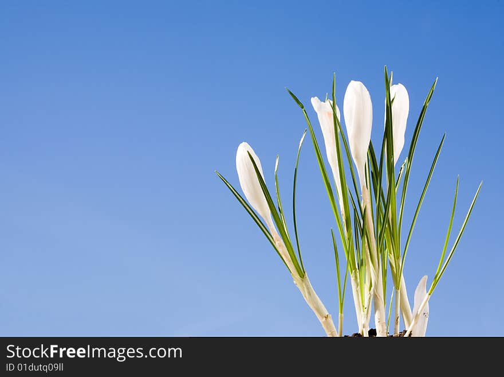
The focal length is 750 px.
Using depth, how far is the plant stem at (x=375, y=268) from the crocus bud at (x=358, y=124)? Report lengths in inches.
2.6
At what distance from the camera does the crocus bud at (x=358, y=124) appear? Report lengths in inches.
13.6
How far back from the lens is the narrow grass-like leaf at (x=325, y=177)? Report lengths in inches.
14.2
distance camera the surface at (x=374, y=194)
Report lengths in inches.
14.1
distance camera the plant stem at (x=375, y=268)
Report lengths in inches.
13.6
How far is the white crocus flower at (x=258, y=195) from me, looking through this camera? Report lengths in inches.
14.1
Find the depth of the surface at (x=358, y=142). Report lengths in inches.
13.6
